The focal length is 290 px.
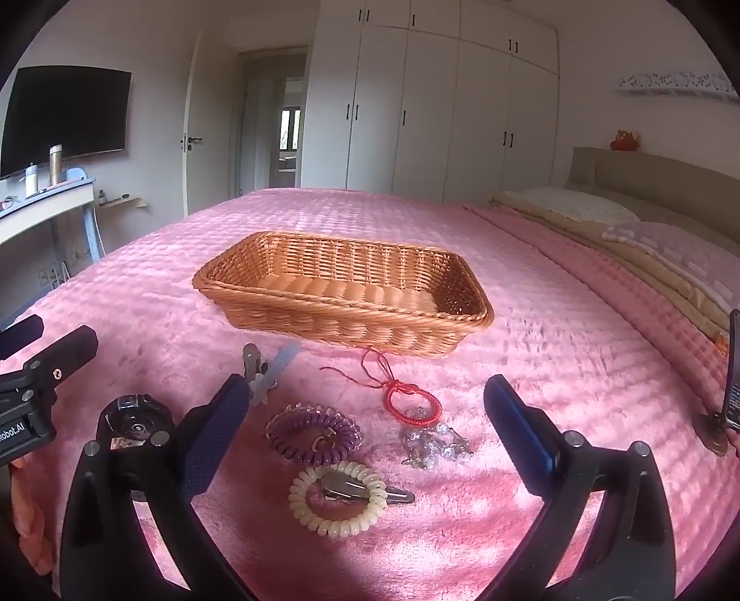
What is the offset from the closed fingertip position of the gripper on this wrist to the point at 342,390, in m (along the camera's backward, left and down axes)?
(-0.091, 0.022, 0.036)

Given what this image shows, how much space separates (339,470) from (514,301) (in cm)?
37.3

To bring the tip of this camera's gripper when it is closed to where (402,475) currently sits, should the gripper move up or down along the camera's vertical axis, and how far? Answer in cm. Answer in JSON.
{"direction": "down", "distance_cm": 7.4}

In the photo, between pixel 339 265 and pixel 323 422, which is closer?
pixel 323 422

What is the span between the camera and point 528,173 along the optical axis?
6.421 feet

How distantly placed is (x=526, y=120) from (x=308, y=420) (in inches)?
101.98

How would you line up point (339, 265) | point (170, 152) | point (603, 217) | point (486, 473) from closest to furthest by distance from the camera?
1. point (486, 473)
2. point (339, 265)
3. point (603, 217)
4. point (170, 152)

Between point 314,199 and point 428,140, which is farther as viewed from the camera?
point 428,140

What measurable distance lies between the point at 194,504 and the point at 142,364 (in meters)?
0.15

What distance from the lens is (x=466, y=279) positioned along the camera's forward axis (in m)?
0.30

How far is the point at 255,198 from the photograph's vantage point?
107.5cm

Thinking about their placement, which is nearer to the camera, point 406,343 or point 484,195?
point 406,343

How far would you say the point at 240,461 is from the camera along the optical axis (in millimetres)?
148

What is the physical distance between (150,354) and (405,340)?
249mm

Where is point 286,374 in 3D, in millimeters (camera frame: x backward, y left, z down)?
(-229, 70, 62)

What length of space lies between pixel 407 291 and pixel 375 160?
6.257 ft

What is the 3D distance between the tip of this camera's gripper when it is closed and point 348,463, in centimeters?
7.1

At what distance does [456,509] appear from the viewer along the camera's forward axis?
13.2 cm

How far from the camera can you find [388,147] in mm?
1927

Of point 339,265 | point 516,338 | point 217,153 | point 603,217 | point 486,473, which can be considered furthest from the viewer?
point 217,153

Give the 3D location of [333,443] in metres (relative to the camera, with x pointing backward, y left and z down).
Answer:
(-0.174, 0.024, 0.096)

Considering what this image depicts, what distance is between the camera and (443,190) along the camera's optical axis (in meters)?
2.08

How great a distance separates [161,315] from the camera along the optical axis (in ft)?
0.90

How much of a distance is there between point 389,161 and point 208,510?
222.2cm

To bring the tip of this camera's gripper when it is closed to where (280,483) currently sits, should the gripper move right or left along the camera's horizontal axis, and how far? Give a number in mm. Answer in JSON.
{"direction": "left", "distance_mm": 55}

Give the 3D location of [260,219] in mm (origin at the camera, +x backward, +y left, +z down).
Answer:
(-708, 290, -218)

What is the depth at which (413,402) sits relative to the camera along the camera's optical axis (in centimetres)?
21.7
